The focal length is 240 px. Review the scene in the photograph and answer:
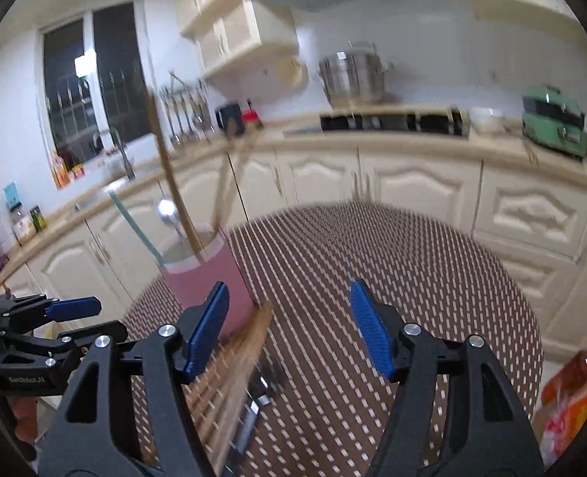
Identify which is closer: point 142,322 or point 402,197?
point 142,322

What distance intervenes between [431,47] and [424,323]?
1.189 metres

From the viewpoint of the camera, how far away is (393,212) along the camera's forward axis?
0.414 meters

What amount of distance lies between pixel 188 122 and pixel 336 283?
172.1cm

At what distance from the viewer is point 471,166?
18.96 inches

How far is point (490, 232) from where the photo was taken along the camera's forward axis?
520 mm

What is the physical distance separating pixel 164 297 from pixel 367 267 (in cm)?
31.0

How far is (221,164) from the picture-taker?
1.231 metres

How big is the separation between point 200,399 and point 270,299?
15.5 centimetres

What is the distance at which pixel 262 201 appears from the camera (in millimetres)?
1245

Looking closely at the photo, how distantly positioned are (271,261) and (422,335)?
0.302 meters

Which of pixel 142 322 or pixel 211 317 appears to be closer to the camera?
pixel 211 317

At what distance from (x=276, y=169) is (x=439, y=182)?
2.305 ft

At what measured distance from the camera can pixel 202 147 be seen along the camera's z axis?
4.456ft

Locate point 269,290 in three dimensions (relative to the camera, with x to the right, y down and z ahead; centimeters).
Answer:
(-3.2, 7.0, 31.1)

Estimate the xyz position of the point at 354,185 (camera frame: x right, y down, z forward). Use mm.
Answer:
(216, -184, 803)

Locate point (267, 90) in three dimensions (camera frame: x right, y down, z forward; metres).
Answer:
(-0.190, -1.101, 1.501)

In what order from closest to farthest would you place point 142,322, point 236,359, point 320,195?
point 236,359
point 142,322
point 320,195

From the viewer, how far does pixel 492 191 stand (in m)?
0.467

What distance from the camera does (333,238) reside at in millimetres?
385

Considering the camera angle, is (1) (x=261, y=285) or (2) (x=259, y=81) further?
(2) (x=259, y=81)

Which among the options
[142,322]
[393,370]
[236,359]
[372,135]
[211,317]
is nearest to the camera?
[393,370]

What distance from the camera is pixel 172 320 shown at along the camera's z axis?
0.285 m
